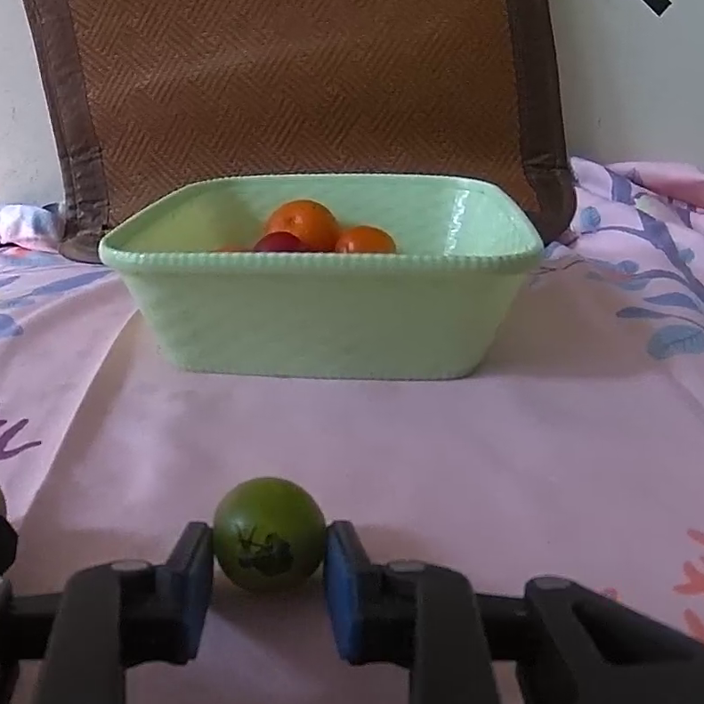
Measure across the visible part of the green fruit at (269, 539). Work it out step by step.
Physical size ≈ 2.6 cm
Opposite edges: (265, 478), (274, 592)
Size in the image = √((274 − 265)² + (592 − 478)²) = 114 px
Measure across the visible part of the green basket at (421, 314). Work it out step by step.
Physical size ≈ 14.9 cm
Opposite edges: (122, 277), (529, 277)
Size in the image = 529 − 122 = 407 px
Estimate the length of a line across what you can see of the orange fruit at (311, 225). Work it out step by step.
Physical size ≈ 3.9 cm
Opposite edges: (272, 213), (340, 234)
Size in the image = √((340 − 272)² + (234 − 213)²) = 71 px
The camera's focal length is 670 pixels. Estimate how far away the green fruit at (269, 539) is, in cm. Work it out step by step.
Depth = focal length × physical size ÷ size in the image = 670 × 2.6 ÷ 114 = 15.3 cm
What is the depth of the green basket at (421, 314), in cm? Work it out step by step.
Depth = focal length × physical size ÷ size in the image = 670 × 14.9 ÷ 407 = 24.5 cm
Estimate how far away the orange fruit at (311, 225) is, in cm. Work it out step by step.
Depth = focal length × physical size ÷ size in the image = 670 × 3.9 ÷ 71 = 36.8 cm
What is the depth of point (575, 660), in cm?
6.5
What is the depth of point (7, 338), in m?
0.306
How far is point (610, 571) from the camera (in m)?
0.156
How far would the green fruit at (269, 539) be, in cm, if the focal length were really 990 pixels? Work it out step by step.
Depth = focal length × physical size ÷ size in the image = 990 × 2.6 ÷ 114 = 22.6 cm
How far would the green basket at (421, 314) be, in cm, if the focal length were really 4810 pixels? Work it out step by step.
Depth = focal length × physical size ÷ size in the image = 4810 × 14.9 ÷ 407 = 176.1 cm
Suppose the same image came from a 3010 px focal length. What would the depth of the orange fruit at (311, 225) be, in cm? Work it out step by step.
Depth = focal length × physical size ÷ size in the image = 3010 × 3.9 ÷ 71 = 165.3 cm
